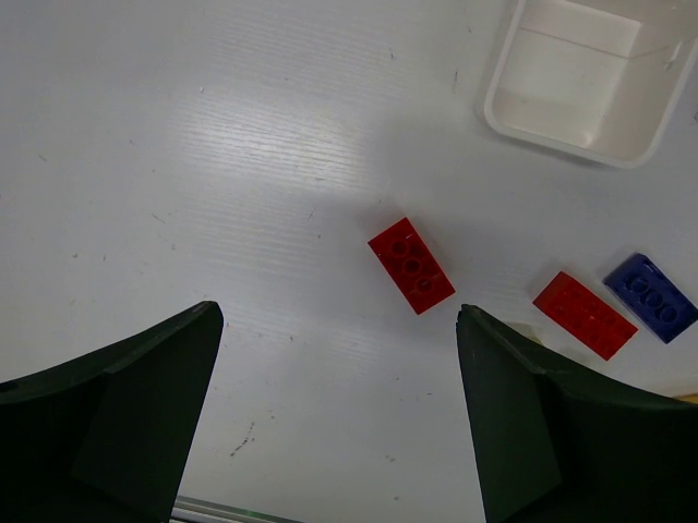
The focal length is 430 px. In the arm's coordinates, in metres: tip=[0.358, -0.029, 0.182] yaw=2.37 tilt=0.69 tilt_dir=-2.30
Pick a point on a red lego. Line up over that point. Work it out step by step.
Red lego: at (398, 247)
Spot straight below the gripper: (350, 244)
Offset right in the image: about 0.033 m
Offset up in the image: about 0.000 m
Image right, in the arm's axes = (cos(yaw), sin(yaw)) = (cos(2.37), sin(2.37)) = (-0.717, 0.697)
Image up, in the arm's axes = (-sin(yaw), cos(yaw)) = (-0.697, -0.717)
Move = offset right * image right + offset up * image up = 0.033 * (-0.717, 0.697) + 0.000 * (-0.697, -0.717) = (-0.024, 0.023) m
New position = tip + move = (0.358, -0.029) + (-0.024, 0.023) = (0.334, -0.006) m
Distance to move = sqrt((-0.024)^2 + 0.023^2) = 0.033 m
Lined up to begin with (within 0.02 m)? 0.033 >= 0.02, so no
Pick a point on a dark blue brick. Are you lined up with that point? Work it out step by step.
Dark blue brick: at (640, 286)
Spot straight below the gripper: (350, 244)
Offset right in the image: about 0.207 m
Offset up in the image: about -0.026 m
Image right, in the arm's axes = (cos(yaw), sin(yaw)) = (cos(2.37), sin(2.37)) = (-0.717, 0.697)
Image up, in the arm's axes = (-sin(yaw), cos(yaw)) = (-0.697, -0.717)
Move = offset right * image right + offset up * image up = 0.207 * (-0.717, 0.697) + (-0.026) * (-0.697, -0.717) = (-0.130, 0.163) m
New position = tip + move = (0.358, -0.029) + (-0.130, 0.163) = (0.228, 0.134) m
Distance to move = sqrt((-0.130)^2 + 0.163^2) = 0.208 m
Lined up (within 0.02 m)? 0.208 >= 0.02, so no
